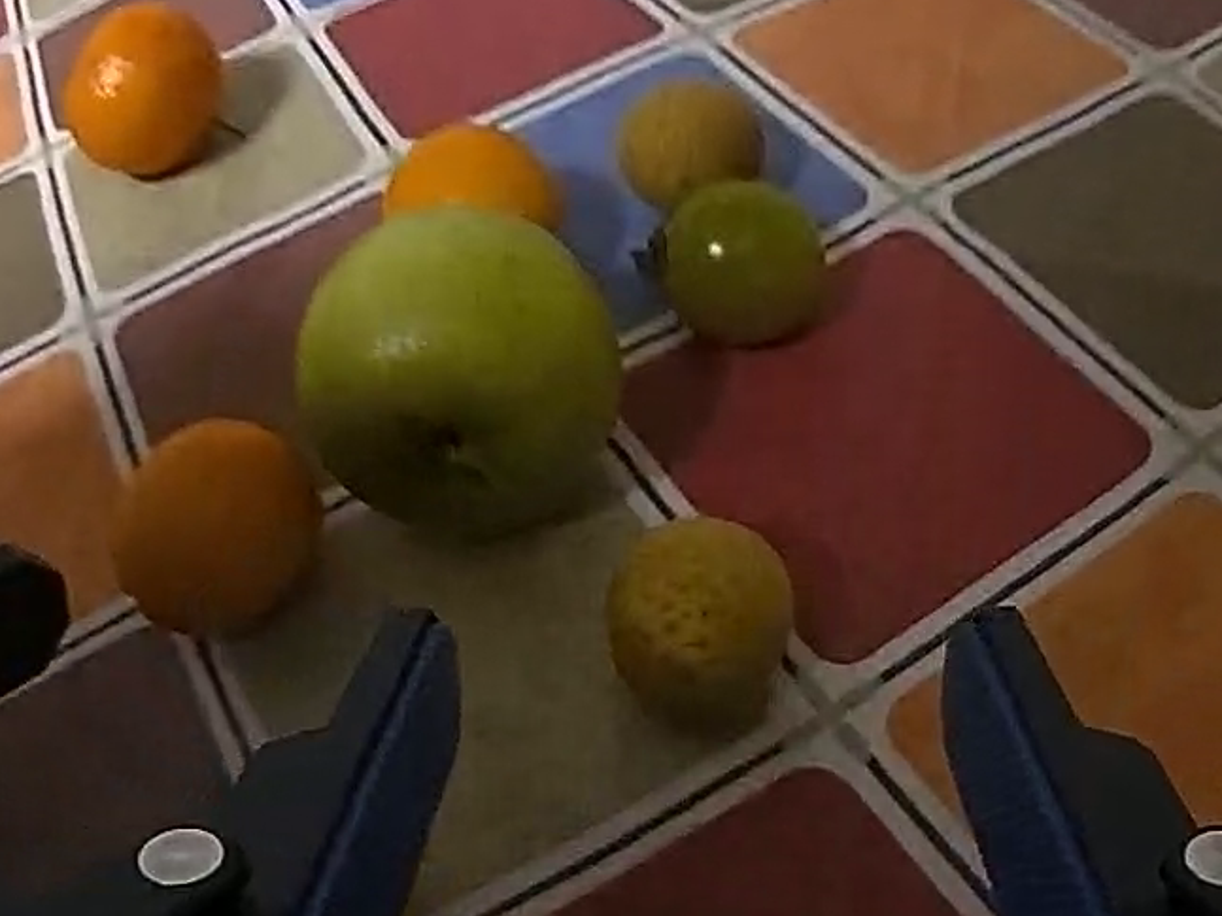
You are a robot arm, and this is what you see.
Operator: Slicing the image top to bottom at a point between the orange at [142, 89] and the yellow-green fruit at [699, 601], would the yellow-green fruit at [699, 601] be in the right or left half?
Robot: right
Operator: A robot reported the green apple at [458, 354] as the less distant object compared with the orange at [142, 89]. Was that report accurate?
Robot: yes
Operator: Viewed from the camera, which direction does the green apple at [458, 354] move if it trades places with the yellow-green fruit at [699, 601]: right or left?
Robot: right
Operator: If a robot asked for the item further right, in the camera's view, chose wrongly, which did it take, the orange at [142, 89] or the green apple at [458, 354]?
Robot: the orange
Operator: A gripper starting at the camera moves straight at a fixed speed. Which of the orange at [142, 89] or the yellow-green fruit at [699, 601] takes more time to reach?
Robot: the orange
